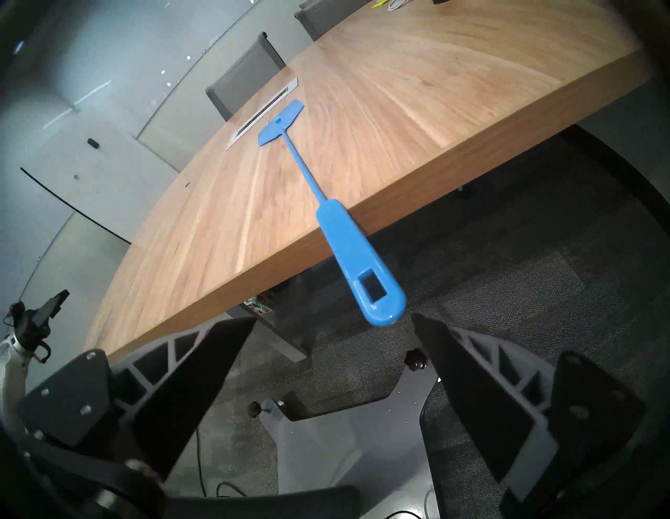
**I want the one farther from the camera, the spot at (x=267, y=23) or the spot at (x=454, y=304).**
The spot at (x=267, y=23).

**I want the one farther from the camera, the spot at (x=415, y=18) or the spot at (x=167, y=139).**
The spot at (x=167, y=139).

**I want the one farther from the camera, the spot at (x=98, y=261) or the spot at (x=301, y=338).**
The spot at (x=98, y=261).

